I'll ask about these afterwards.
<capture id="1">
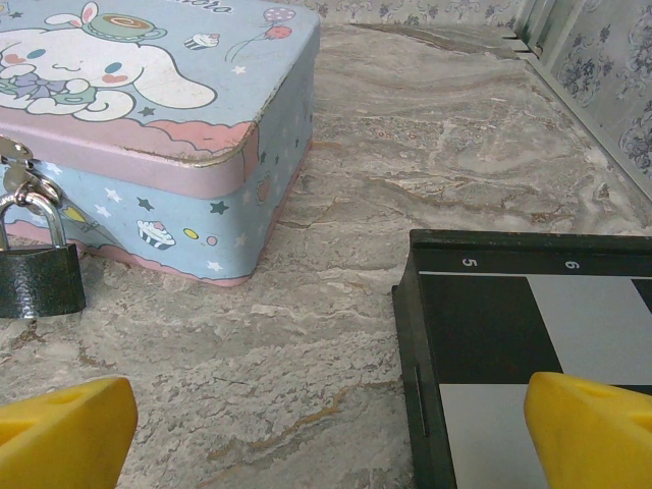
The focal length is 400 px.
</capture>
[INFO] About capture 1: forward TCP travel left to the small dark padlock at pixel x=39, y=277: 6.9 cm
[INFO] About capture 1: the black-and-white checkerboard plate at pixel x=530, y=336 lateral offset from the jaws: 6.5 cm right
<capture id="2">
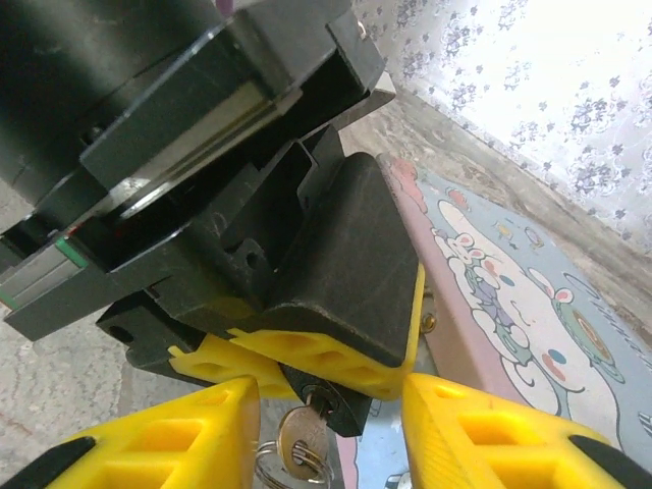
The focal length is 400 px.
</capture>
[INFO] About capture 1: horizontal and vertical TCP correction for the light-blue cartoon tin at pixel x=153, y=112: 6.2 cm left, 5.4 cm up
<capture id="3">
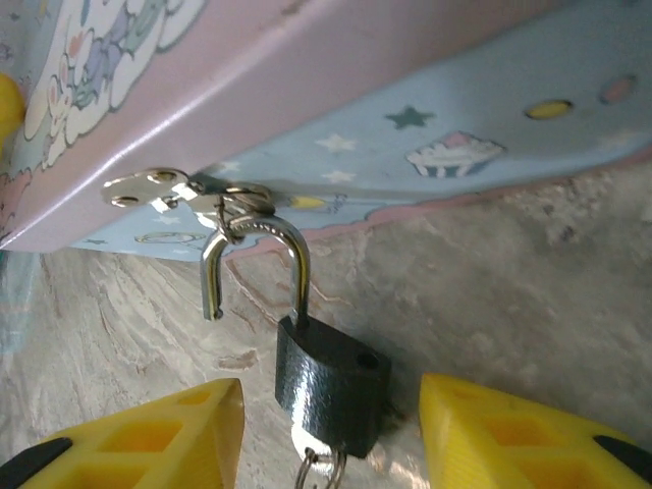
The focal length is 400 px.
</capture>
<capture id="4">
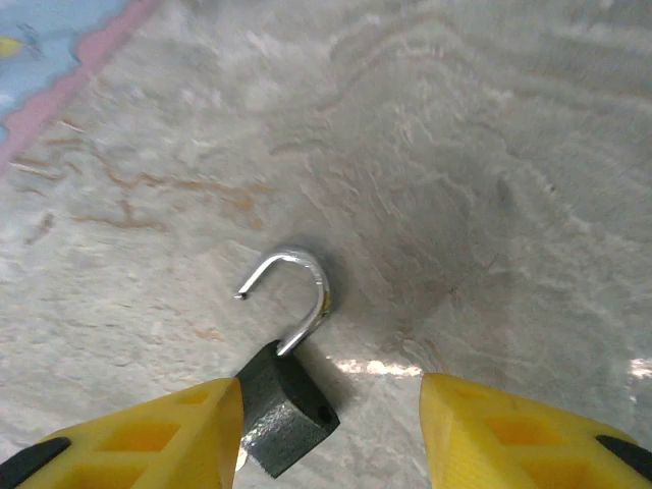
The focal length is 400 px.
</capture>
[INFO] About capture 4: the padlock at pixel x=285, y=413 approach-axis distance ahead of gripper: 1.2 cm
